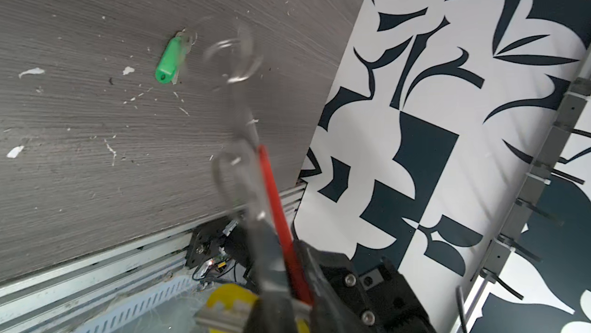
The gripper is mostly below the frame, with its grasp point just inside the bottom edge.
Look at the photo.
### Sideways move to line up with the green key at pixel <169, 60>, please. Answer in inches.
4.8 in to the left

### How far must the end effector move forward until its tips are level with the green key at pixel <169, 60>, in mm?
Roughly 265 mm

